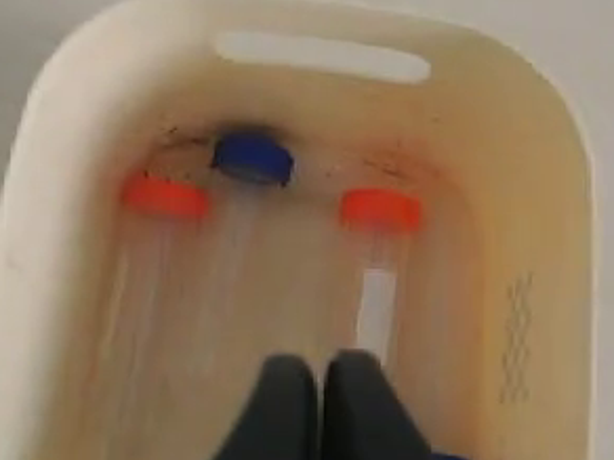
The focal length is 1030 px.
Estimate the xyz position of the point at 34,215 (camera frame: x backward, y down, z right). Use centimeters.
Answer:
(-33.7, -0.5, -8.8)

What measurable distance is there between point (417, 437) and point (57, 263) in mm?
290

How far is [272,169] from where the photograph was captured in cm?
43.8

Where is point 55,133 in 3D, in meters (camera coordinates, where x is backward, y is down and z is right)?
(-0.340, -0.032, -0.082)

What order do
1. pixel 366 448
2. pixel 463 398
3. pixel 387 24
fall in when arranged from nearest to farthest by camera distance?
pixel 366 448, pixel 387 24, pixel 463 398

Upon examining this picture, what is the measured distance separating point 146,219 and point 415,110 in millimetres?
128

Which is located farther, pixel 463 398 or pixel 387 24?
pixel 463 398

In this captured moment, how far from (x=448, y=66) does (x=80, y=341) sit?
183mm

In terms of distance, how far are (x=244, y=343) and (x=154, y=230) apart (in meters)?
0.062

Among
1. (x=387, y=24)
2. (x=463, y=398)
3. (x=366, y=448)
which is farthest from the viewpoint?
(x=463, y=398)

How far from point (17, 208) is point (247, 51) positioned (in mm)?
109

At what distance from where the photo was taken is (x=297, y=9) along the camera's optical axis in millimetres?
331

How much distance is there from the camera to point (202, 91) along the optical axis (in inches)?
16.50

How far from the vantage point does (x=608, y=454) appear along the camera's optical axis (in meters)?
0.434

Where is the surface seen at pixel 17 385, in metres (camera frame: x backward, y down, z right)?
(-0.343, 0.050, -0.093)

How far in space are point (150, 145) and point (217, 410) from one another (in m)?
0.114

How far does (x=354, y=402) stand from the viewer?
0.104 m

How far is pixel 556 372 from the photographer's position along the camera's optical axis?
0.325 m

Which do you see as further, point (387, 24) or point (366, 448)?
point (387, 24)

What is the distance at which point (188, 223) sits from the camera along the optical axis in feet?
1.468

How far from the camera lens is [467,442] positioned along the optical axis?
42.8 centimetres

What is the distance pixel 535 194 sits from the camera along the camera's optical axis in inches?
14.00
